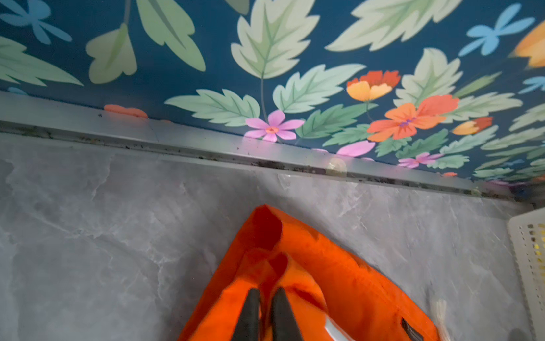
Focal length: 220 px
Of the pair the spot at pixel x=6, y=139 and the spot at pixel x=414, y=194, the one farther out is the spot at pixel x=414, y=194.
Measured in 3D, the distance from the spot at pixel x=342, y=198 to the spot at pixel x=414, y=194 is 5.6 inches.
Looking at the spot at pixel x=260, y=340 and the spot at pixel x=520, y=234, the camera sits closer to the spot at pixel x=260, y=340.
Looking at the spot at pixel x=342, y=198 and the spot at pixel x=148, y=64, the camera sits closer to the spot at pixel x=148, y=64.
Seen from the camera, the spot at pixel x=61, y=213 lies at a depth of 5.6 inches.
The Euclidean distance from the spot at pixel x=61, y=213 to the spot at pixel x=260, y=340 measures 6.1 inches.
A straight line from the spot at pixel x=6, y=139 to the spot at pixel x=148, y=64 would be 4.0 inches long.
